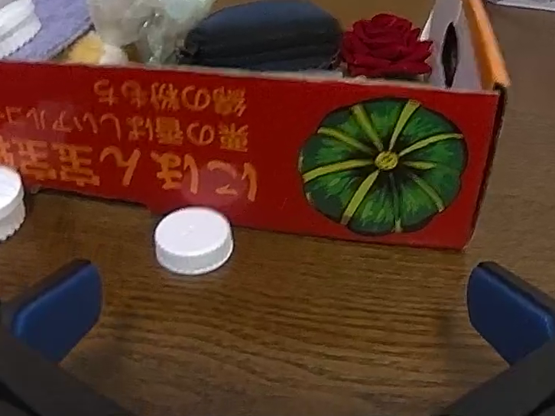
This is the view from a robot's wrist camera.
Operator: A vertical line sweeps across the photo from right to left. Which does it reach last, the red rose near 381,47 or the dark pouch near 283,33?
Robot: the dark pouch
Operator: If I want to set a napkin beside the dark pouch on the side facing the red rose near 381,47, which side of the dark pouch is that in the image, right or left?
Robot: right
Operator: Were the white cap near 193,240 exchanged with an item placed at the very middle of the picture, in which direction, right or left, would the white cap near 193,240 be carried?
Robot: right
